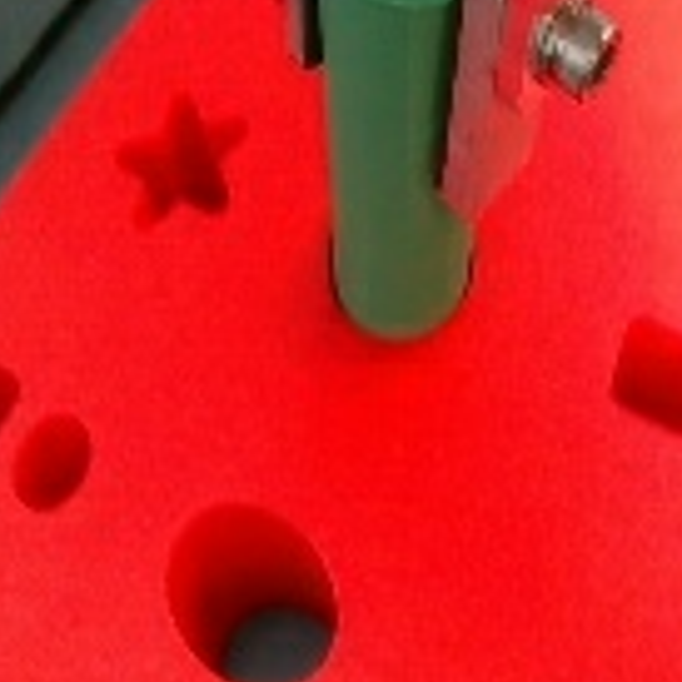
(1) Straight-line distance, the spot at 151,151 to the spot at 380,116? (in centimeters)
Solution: 10.9 centimeters
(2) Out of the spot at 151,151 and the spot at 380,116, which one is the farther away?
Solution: the spot at 151,151
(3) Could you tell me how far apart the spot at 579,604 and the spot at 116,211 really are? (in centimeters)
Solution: 13.6 centimeters
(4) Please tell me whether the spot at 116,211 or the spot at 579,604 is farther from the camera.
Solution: the spot at 116,211
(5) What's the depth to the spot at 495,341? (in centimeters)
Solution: 17.7 centimeters
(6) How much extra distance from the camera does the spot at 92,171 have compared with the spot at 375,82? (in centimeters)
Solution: 9.0 centimeters
